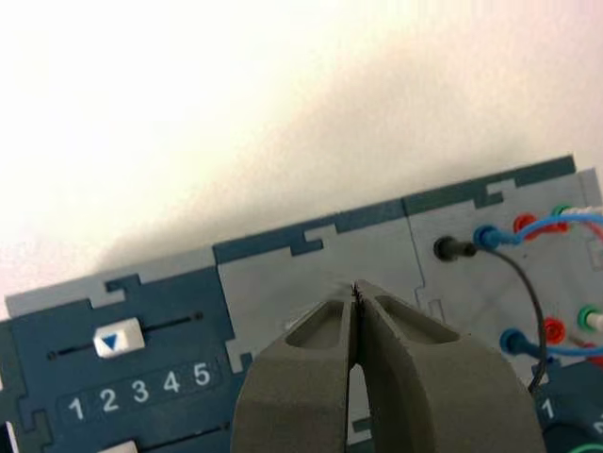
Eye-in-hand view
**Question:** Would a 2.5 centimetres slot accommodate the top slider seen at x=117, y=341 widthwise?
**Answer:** Yes

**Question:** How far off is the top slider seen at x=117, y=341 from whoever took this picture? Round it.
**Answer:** Around 7 inches

